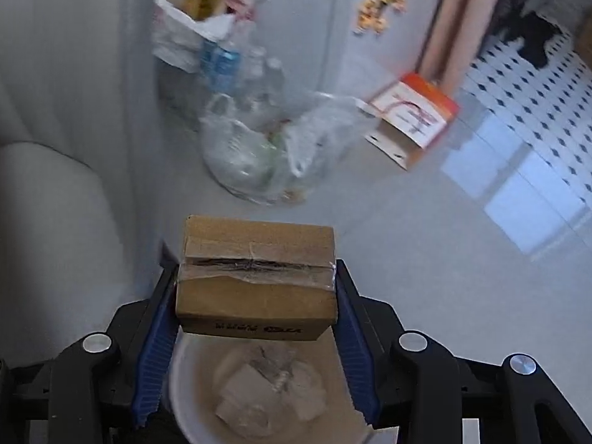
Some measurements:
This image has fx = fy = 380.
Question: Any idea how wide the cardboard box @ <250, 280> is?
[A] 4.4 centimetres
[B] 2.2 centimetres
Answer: [A]

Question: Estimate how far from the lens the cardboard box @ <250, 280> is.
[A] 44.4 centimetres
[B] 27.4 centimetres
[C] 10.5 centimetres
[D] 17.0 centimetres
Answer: [C]

